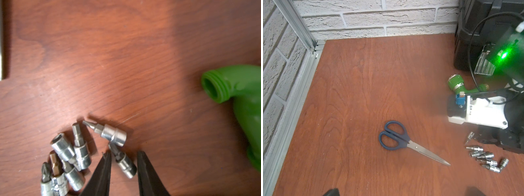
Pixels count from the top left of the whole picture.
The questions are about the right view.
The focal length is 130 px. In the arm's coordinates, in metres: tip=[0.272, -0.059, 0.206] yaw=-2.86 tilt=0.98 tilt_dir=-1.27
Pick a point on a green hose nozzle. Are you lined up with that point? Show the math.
Green hose nozzle: pixel (461, 86)
Where the gripper would land if lowered straight down: (406, 194)
Offset right in the picture ≈ 0.144 m
Offset up in the picture ≈ 0.226 m
Picture right, in the arm's axes = (cos(yaw), sin(yaw)) = (cos(-2.86), sin(-2.86)) = (-0.961, -0.278)
Picture up, in the arm's axes = (-sin(yaw), cos(yaw)) = (0.278, -0.961)
Move = offset right × picture right + offset up × picture up = 0.144 × (-0.961, -0.278) + 0.226 × (0.278, -0.961) = (-0.076, -0.257) m
Goal = tip + move = (0.272, -0.059) + (-0.076, -0.257) = (0.196, -0.316) m
Distance to move = √((-0.076)² + (-0.257)²) = 0.268 m
Lined up (within 0.02 m)? 0.268 ≥ 0.02, so no
